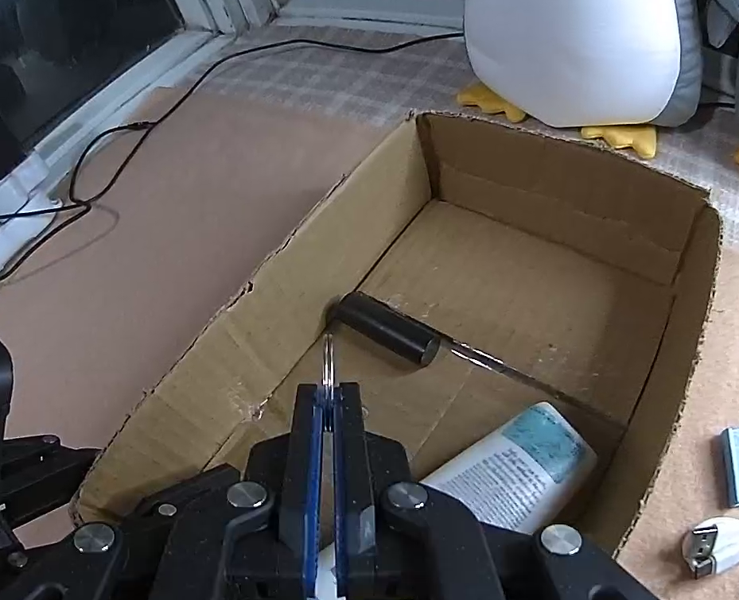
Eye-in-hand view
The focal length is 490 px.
**what is distance of the surface at [490, 20] to the camera
Roughly is fine.**
approx. 28 centimetres

**what is distance of the surface at [119, 114] to the camera
Roughly is fine.**
approx. 46 centimetres

**what is distance of the surface at [49, 207] to the camera
Roughly is fine.**
approx. 38 centimetres

**what is distance of the surface at [680, 574] to the camera
Roughly is fine.**
approx. 15 centimetres

**what is distance of the surface at [307, 367] to the camera
Roughly is fine.**
approx. 24 centimetres

**what is distance of the surface at [575, 394] to the camera
Roughly is fine.**
approx. 20 centimetres

**Give me the depth of the surface at [514, 330]. Roughly is fine.**
approx. 23 centimetres

